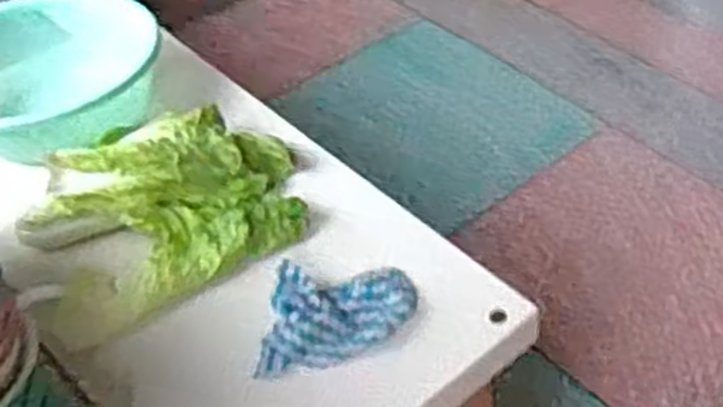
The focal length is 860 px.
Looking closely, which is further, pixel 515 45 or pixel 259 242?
pixel 515 45

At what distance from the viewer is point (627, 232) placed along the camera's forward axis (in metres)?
2.027

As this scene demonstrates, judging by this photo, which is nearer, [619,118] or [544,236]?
[544,236]

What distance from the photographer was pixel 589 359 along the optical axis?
1758 millimetres

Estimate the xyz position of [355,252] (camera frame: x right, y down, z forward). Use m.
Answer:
(-0.002, 0.056, 0.997)

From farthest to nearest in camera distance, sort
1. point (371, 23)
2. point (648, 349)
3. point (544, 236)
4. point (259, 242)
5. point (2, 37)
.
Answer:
point (371, 23) > point (544, 236) > point (648, 349) > point (2, 37) > point (259, 242)

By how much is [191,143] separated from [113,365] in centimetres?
27.3

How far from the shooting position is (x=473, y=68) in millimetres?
2520

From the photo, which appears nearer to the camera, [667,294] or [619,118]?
[667,294]

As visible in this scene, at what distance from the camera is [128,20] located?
4.714ft

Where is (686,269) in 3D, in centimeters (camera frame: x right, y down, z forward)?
(76.6, 15.5, 191.2)

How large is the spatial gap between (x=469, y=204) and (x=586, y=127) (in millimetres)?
413

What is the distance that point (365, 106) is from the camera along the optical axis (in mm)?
2457

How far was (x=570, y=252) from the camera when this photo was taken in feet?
6.535

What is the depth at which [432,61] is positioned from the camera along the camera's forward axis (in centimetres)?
256.6

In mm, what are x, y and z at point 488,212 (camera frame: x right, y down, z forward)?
(325, 23, 2141)

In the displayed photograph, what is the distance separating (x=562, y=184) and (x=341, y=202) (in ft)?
4.075

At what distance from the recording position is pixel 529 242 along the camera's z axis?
2.034 metres

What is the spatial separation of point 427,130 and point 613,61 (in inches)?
24.02

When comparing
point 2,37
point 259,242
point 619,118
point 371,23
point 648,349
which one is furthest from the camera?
point 371,23

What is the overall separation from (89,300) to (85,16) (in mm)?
590

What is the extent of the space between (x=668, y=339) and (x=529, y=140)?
0.747 metres

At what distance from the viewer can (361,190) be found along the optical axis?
1094mm
